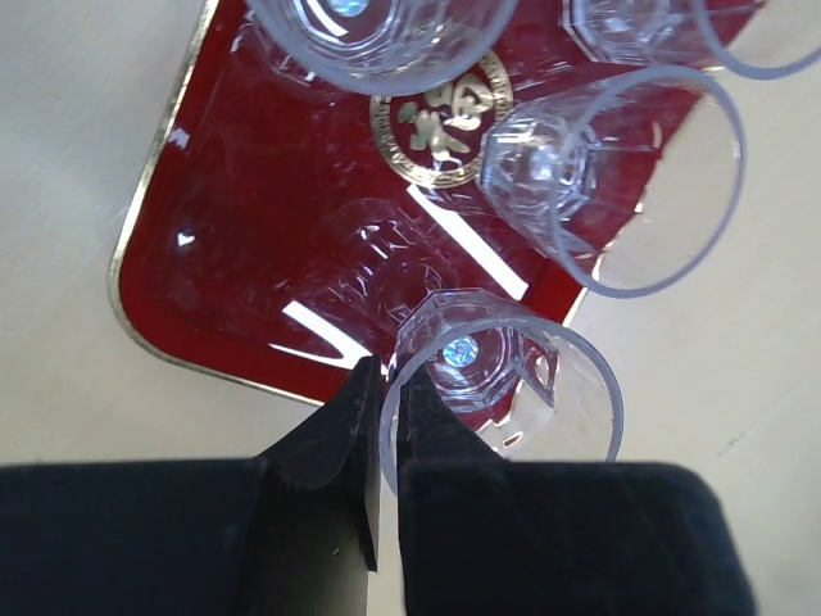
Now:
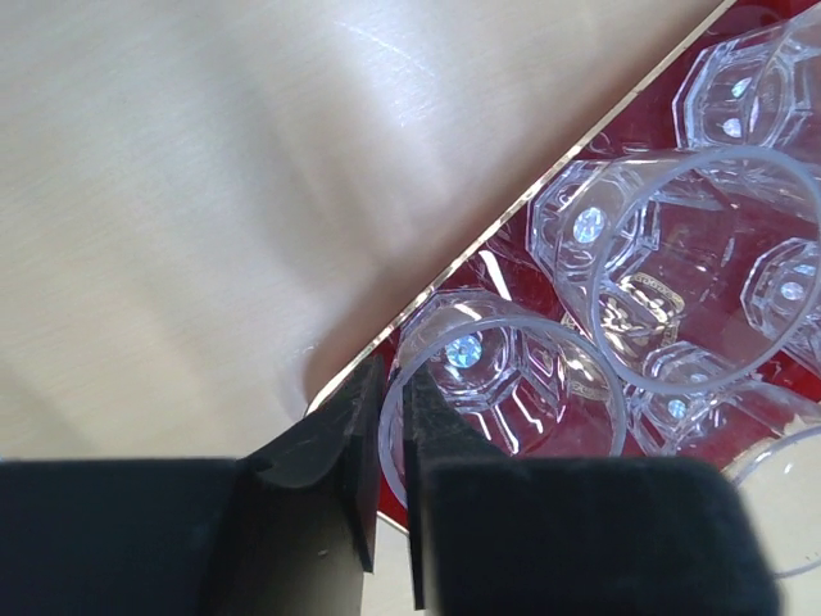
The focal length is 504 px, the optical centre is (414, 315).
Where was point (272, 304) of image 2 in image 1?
[32, 186]
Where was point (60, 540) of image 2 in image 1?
on the gripper
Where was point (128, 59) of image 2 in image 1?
out of view
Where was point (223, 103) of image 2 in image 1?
out of view
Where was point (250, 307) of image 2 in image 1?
[8, 196]
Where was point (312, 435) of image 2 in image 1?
on the gripper
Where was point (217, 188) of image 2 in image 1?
out of view
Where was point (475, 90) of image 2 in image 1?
out of view
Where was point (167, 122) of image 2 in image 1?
out of view
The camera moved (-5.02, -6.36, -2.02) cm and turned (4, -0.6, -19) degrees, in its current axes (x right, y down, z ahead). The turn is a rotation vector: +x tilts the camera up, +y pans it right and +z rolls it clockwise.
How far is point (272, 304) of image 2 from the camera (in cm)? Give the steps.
Match in image 1: (32, 186)
Lens distortion: small
With the camera's turn undone = (32, 186) rotated by (-4, 0.6, 19) degrees = (104, 111)
Parallax in y = 111 - 304 = -193 px
Pixels from centre = 111 - 315 = -204 px
Depth = (focal length * move down - pixels from centre * move ahead) / parallax = (504 * (-6.36) - (-204) * (-2.02)) / (-193) = (-3205.44 - 412.08) / (-193) = -3617.52 / (-193) = 18.7 cm
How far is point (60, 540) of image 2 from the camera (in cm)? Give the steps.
Match in image 1: it moves with the camera, so can't triangulate
Depth ~ 4.1 cm
